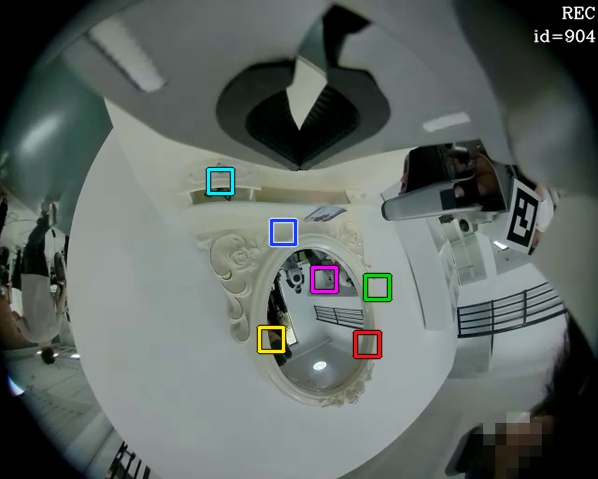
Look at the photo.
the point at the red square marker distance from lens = 496 millimetres
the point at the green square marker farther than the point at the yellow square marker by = 328 millimetres
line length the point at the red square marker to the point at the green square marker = 307 millimetres
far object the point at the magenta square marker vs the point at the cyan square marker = the point at the magenta square marker
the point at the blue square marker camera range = 489 millimetres
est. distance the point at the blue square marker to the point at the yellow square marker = 344 millimetres
